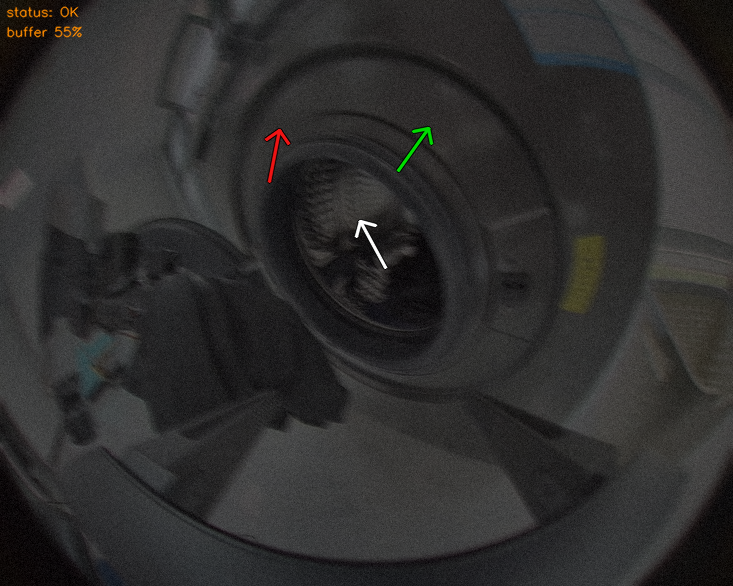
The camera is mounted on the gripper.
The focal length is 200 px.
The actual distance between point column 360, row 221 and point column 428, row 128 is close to 45.3 cm.
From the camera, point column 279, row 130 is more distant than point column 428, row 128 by 6.2 cm.
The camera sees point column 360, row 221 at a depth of 54.4 cm.
